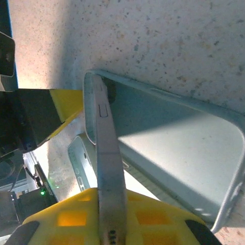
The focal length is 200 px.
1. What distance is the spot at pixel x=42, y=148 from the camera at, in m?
0.457 meters
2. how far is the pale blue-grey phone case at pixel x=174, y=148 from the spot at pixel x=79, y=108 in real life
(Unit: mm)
110 millimeters
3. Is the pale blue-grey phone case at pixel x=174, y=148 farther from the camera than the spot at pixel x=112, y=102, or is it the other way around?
the spot at pixel x=112, y=102
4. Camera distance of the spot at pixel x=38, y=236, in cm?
5.7 centimeters
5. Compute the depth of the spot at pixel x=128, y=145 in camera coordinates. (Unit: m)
0.174 meters
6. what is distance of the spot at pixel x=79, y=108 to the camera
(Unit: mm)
204 millimeters
